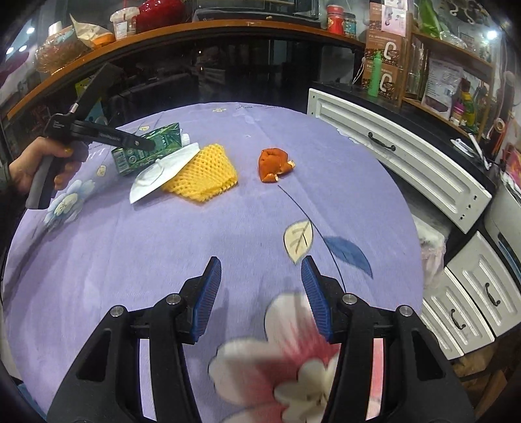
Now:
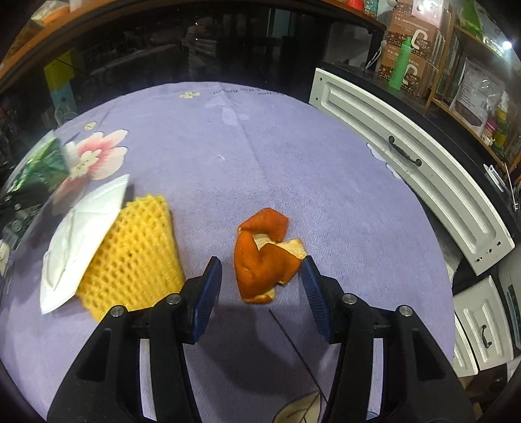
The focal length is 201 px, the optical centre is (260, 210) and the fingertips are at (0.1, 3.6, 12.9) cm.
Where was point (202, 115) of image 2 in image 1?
[232, 120]
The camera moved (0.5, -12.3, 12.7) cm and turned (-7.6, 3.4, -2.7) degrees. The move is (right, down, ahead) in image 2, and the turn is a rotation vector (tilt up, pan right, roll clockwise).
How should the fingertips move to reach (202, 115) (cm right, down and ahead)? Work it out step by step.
Same point in image 1: (232, 120)
Lens distortion: too large to triangulate
Depth by eye ~ 24.6 cm
Right of the camera ~ -8.0 cm
Down from the camera ~ -13.0 cm
Offset = (right, down, depth) - fingertips = (-8.0, -13.0, 24.6) - (0.1, 3.6, 12.9) = (-8.1, -16.6, 11.7) cm
Would closing now pinch that exact spot? no
